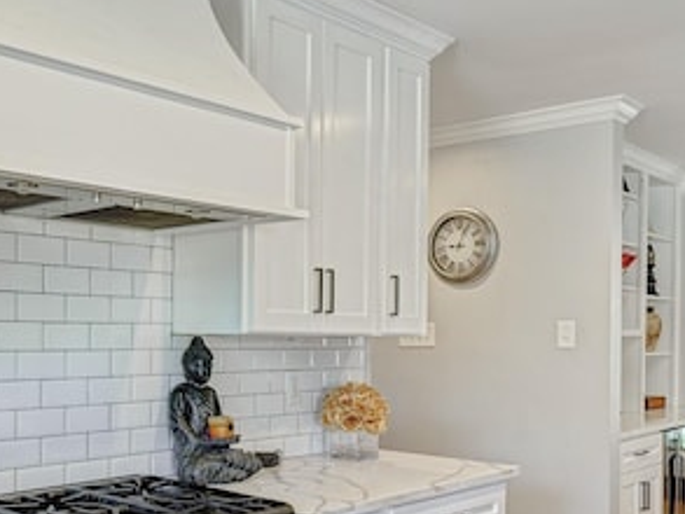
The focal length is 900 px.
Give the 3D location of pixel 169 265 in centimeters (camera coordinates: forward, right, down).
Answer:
(268, -52, 2)

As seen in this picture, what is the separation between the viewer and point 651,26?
11.0 feet

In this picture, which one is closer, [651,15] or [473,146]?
[651,15]

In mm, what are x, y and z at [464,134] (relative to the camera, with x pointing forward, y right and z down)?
(4781, 595, -608)

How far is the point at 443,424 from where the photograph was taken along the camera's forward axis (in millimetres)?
4742

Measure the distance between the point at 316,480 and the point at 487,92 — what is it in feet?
7.05

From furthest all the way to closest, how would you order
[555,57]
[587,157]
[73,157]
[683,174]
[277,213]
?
[683,174] > [587,157] > [555,57] > [277,213] > [73,157]

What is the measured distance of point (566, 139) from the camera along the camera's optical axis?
4.50 metres

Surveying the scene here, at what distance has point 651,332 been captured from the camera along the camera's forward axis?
5783 millimetres

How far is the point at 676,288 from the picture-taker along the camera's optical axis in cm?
599

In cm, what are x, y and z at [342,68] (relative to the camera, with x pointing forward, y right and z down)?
(296, -1, -59)

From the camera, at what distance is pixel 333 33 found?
9.60 ft

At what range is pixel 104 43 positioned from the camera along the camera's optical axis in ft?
6.22

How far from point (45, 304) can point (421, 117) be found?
1.60 m

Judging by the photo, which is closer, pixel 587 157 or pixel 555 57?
pixel 555 57

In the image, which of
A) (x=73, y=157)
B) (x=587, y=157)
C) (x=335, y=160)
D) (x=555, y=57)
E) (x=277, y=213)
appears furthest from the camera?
(x=587, y=157)

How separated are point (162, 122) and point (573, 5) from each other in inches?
66.4

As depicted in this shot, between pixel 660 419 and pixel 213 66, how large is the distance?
3849 mm

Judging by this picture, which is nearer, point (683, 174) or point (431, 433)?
point (431, 433)

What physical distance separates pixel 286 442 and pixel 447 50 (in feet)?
5.21

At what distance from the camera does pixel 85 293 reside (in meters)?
2.41

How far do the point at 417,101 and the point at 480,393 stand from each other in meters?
1.87

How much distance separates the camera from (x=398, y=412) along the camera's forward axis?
4.90 m
